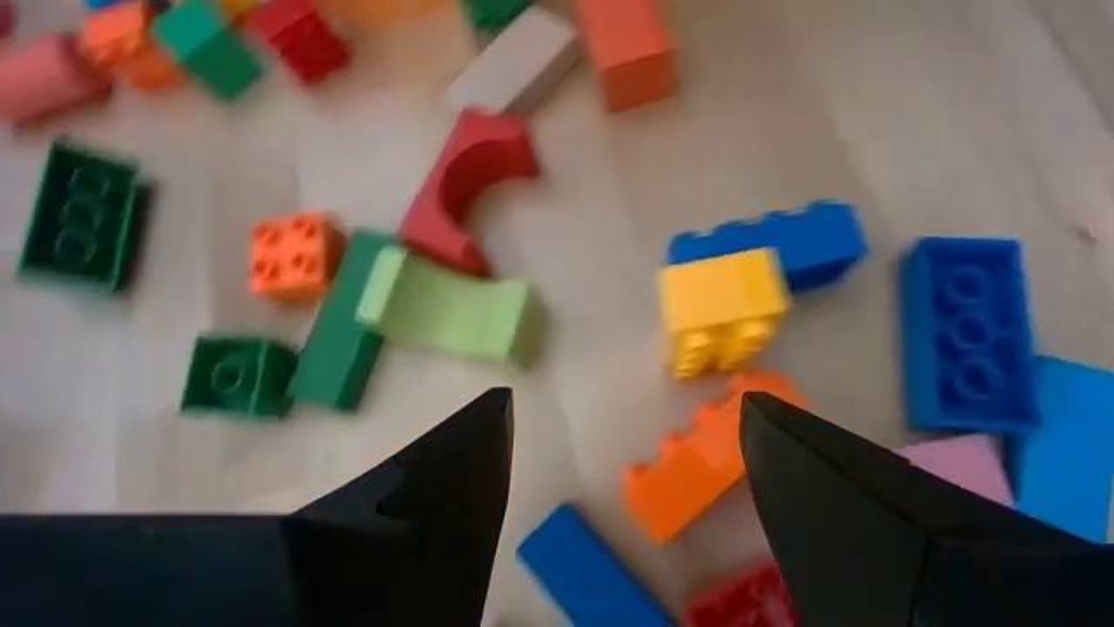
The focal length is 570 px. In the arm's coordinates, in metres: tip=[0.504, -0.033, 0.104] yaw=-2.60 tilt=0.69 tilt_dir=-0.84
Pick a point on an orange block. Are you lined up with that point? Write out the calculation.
Orange block: at (691, 474)
Where the gripper would land if lowered vertically: (635, 462)
Gap right in the image ≈ 0.018 m
Gap up in the image ≈ -0.006 m
Image right, in the arm's axes = (cos(yaw), sin(yaw)) = (cos(-2.60), sin(-2.60)) = (-0.857, -0.516)
Image up, in the arm's axes = (-sin(yaw), cos(yaw)) = (0.516, -0.857)
Move = gap right * image right + gap up * image up = 0.018 * (-0.857, -0.516) + (-0.006) * (0.516, -0.857) = (-0.019, -0.004) m
Target = tip + move = (0.504, -0.033) + (-0.019, -0.004) = (0.485, -0.037) m
Length of the move = sqrt((-0.019)^2 + (-0.004)^2) = 0.019 m
Lined up (within 0.02 m)? 0.019 < 0.02, so yes
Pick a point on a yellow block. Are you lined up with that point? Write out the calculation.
Yellow block: at (723, 312)
Where the gripper would land if lowered vertically: (635, 462)
Gap right in the image ≈ 0.028 m
Gap up in the image ≈ 0.035 m
Image right, in the arm's axes = (cos(yaw), sin(yaw)) = (cos(-2.60), sin(-2.60)) = (-0.857, -0.516)
Image up, in the arm's axes = (-sin(yaw), cos(yaw)) = (0.516, -0.857)
Move = gap right * image right + gap up * image up = 0.028 * (-0.857, -0.516) + 0.035 * (0.516, -0.857) = (-0.006, -0.044) m
Target = tip + move = (0.504, -0.033) + (-0.006, -0.044) = (0.498, -0.077) m
Length of the move = sqrt((-0.006)^2 + (-0.044)^2) = 0.044 m
Lined up (within 0.02 m)? 0.044 >= 0.02, so no
